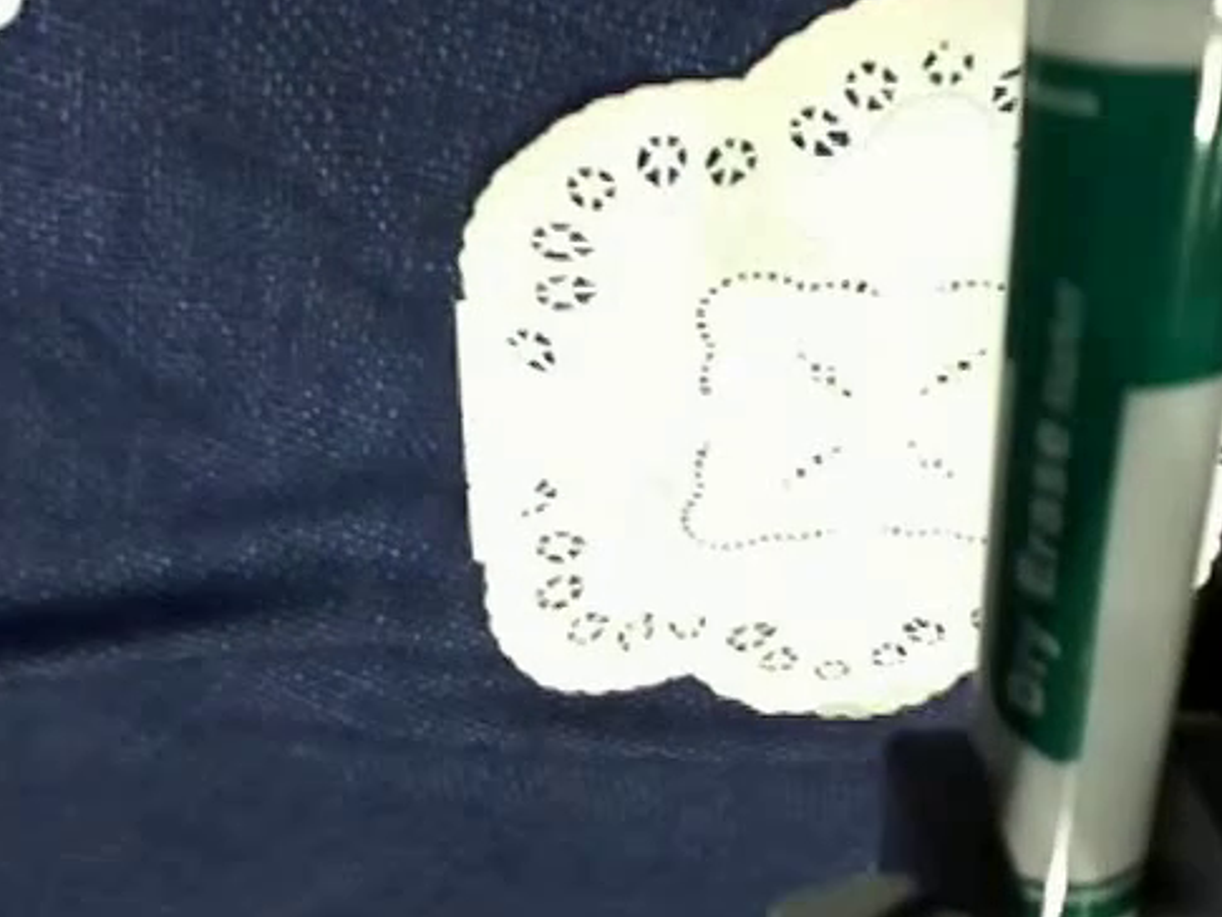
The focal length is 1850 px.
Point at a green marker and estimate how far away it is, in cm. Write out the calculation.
Location: (1140, 313)
Endpoints: (994, 468), (1216, 483)
Apparent size = sqrt((1216 - 994)^2 + (483 - 468)^2) = 223 px
True size ≈ 1.7 cm
Distance from the camera = focal length * true size / apparent size = 1850 * 1.7 / 223 = 14.1 cm
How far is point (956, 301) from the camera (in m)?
0.456
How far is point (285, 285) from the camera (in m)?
0.435
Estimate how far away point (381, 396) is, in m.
0.464
